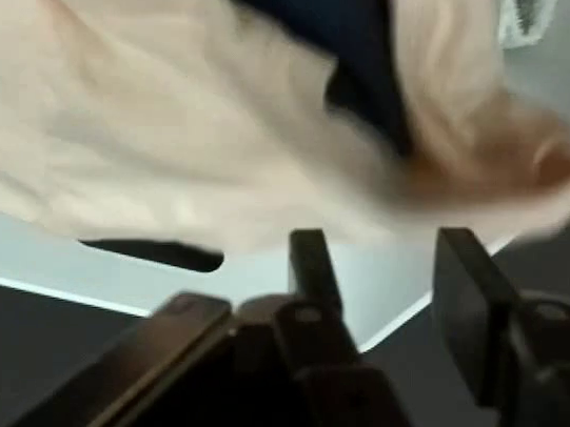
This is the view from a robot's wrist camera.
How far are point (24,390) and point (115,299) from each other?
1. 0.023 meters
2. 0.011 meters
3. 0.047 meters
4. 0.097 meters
4. 0.097 meters
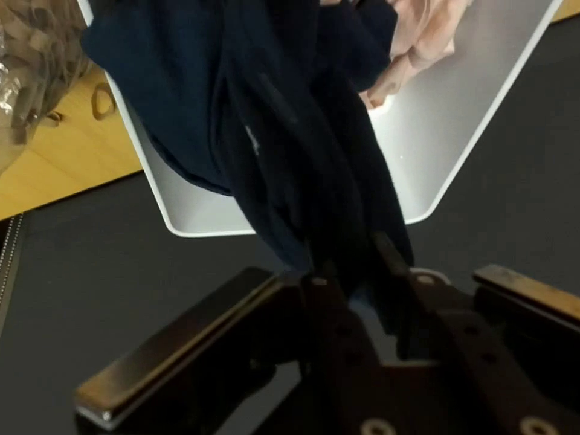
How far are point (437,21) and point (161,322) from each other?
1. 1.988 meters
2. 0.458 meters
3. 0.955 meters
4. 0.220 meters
2. 0.458 meters
